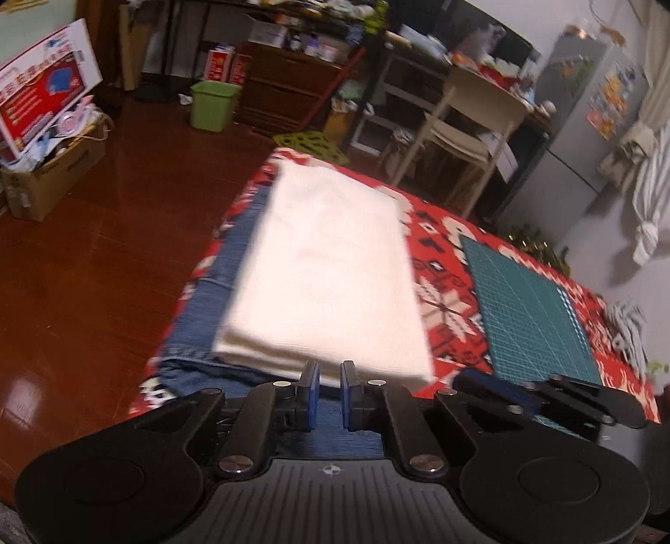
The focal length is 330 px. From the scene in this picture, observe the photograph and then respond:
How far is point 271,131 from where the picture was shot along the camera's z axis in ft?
5.447

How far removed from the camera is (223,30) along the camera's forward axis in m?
1.581

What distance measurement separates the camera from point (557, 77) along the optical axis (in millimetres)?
1309

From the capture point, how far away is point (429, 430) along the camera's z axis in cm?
7.0

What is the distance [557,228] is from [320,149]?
1.475 m

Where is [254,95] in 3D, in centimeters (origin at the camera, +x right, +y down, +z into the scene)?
(-43.9, -98.7, 156.3)

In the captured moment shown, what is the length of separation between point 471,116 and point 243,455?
1.362m

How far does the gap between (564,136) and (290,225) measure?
1.745 m

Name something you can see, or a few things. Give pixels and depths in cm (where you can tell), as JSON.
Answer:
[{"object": "grey garment", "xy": [624, 325]}, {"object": "folded white garment", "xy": [328, 269], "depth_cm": 23.5}, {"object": "white chair", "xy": [463, 130]}, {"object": "green cutting mat", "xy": [529, 295], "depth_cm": 47.6}, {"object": "red patterned table cover", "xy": [446, 304], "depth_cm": 37.8}, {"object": "green bin", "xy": [213, 105], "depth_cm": 140.9}]

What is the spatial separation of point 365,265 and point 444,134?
1.279 metres

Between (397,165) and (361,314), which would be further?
(397,165)

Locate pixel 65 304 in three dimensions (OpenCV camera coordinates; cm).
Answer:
(-75.2, 7.4, 67.0)

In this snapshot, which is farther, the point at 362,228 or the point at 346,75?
the point at 346,75

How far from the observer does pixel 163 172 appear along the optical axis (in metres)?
1.179

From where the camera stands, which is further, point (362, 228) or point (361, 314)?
point (362, 228)

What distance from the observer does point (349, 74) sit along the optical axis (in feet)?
4.852

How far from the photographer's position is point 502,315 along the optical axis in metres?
0.405

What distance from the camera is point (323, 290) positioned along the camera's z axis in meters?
0.221
